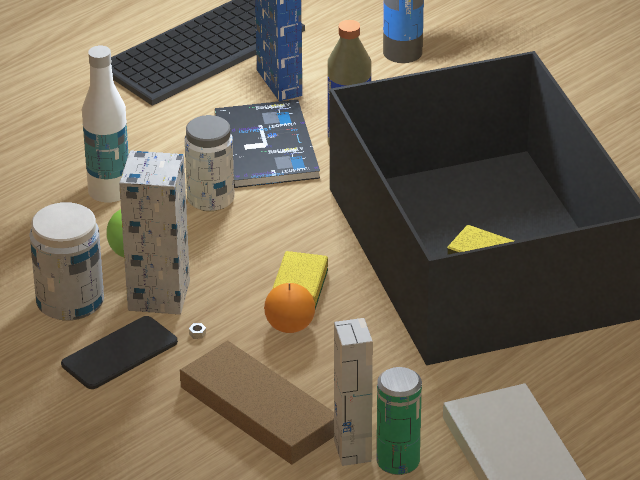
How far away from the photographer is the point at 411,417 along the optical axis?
294.6 centimetres

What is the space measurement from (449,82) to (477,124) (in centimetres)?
9.2

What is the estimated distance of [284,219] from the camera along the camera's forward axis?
11.195 ft

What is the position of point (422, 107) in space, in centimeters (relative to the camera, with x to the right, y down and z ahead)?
(14.2, -18.4, 342.6)

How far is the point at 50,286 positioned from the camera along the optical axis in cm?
320.3

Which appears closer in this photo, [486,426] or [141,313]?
[486,426]

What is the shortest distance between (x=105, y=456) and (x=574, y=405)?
23.21 inches

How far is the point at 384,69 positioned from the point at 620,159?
405 millimetres

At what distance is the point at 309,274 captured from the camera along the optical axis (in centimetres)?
327.3

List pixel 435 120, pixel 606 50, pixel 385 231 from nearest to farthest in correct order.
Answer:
pixel 385 231 → pixel 435 120 → pixel 606 50

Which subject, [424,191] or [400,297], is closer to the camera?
[400,297]

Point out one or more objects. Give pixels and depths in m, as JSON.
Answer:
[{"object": "box", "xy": [259, 401], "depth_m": 3.065}]

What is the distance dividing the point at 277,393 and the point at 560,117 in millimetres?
601

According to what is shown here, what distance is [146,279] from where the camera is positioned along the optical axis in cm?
321.9

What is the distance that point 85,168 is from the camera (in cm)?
351.0

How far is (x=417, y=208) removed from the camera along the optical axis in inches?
134.87

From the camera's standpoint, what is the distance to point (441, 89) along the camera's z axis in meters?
3.418

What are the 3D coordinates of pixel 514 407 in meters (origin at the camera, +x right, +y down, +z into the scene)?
(0.241, 0.207, 3.060)
